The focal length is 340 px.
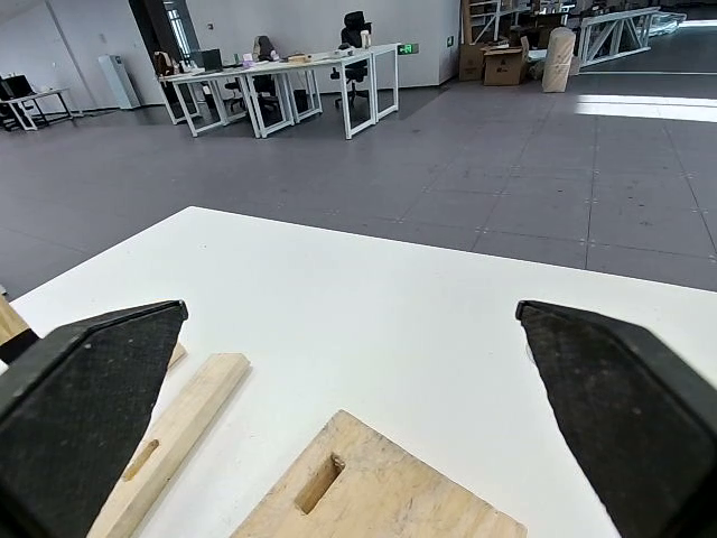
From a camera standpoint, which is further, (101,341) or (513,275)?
(513,275)

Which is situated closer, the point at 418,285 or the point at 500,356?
the point at 500,356

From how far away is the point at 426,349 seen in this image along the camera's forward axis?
327 mm

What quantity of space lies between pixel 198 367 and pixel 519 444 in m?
0.30

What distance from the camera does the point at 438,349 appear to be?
324 mm

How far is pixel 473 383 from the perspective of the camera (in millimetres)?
290

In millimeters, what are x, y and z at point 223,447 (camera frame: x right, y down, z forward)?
(-106, 127, 275)

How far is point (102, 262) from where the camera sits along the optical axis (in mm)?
558

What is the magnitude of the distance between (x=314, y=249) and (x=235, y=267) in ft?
0.38

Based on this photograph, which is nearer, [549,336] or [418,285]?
[549,336]

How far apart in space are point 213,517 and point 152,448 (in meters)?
0.07

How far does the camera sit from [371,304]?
1.268ft

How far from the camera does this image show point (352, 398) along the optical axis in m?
0.29

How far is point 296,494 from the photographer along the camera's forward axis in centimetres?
21.4

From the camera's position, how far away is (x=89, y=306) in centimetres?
46.2

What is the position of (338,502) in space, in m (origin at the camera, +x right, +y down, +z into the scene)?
(-0.010, 0.129, 0.208)

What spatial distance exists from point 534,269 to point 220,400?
360 millimetres

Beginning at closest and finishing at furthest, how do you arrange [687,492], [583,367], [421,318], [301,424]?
[687,492], [583,367], [301,424], [421,318]

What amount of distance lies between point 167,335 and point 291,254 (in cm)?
41.3

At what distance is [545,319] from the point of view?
8.3 centimetres

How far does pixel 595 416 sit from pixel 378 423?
22.5 centimetres

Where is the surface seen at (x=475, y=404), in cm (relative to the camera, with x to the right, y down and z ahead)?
(9.8, 9.2, 27.6)

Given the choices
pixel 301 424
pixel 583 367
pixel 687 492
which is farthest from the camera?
pixel 301 424
